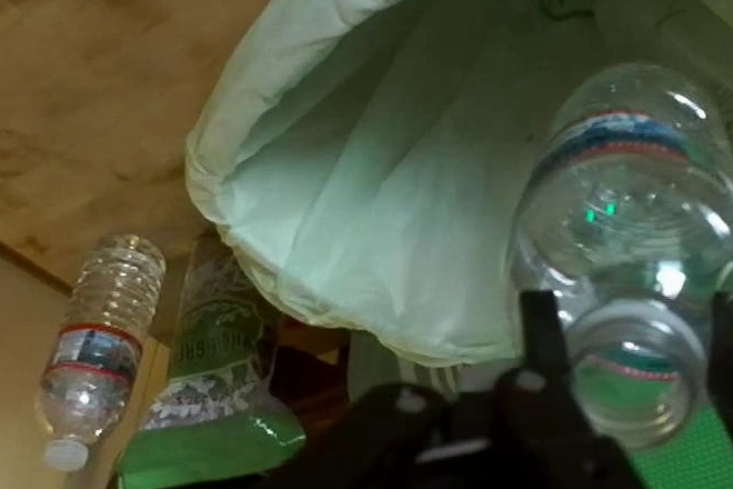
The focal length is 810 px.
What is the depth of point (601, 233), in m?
0.188
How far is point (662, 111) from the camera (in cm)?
21.8
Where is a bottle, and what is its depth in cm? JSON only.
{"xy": [89, 376], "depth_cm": 59.7}
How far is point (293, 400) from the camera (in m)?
0.623
